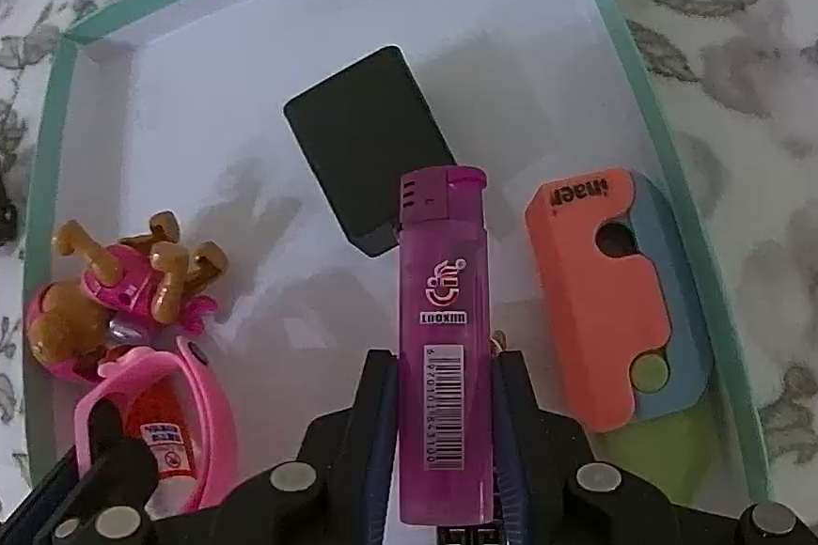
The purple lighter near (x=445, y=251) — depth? Somewhere near 0.13 m.
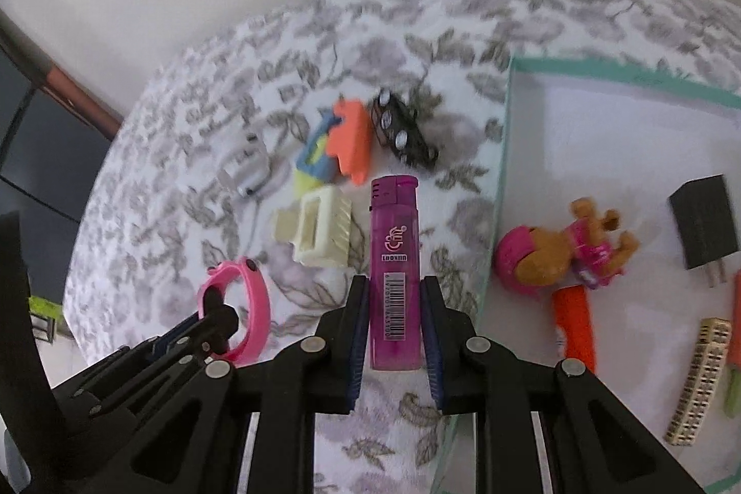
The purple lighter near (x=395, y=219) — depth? Somewhere near 0.13 m.
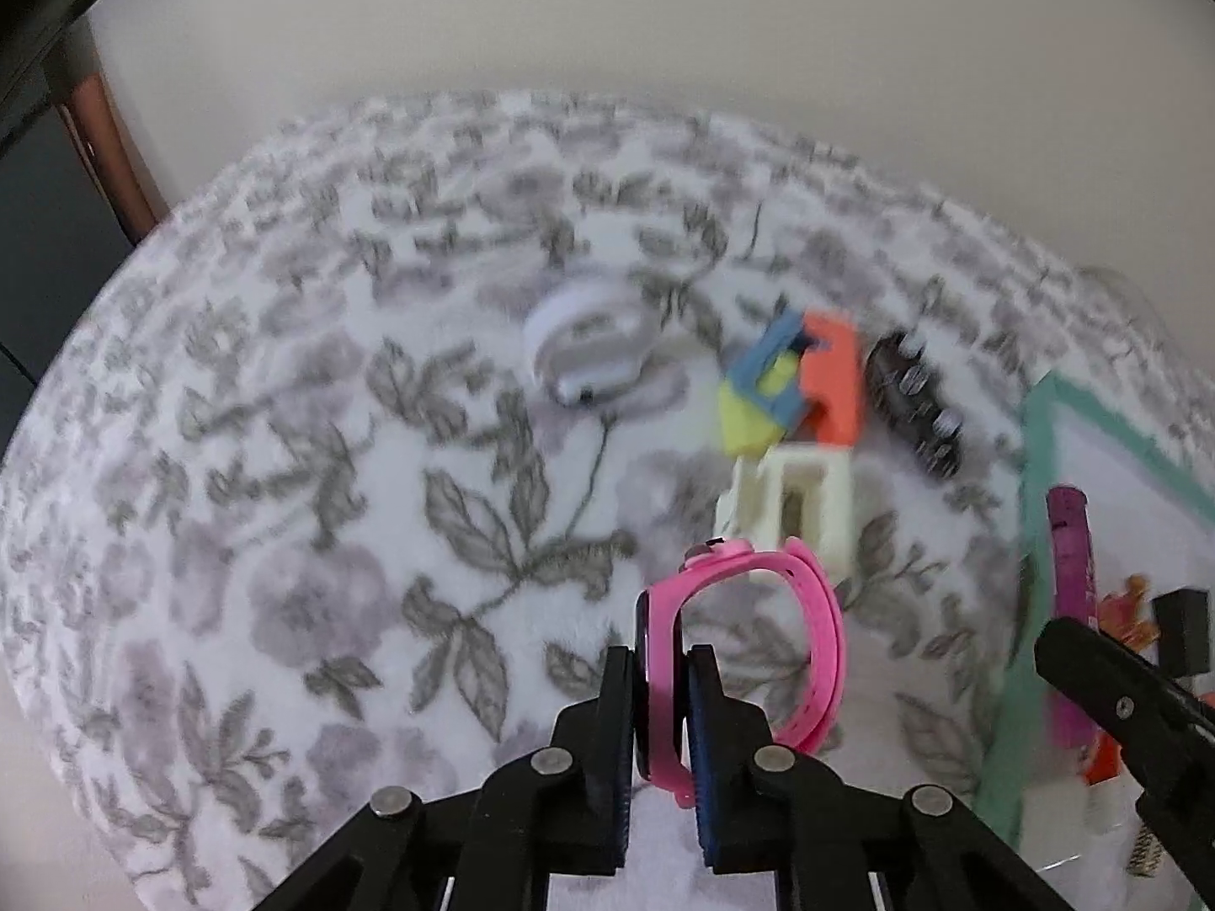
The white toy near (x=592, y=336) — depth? Somewhere near 0.22 m.
